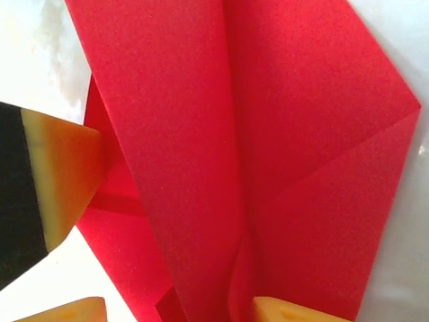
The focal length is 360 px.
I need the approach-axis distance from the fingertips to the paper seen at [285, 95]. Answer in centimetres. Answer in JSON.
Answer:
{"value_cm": 2.8}
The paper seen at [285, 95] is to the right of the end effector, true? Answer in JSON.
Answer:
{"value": true}
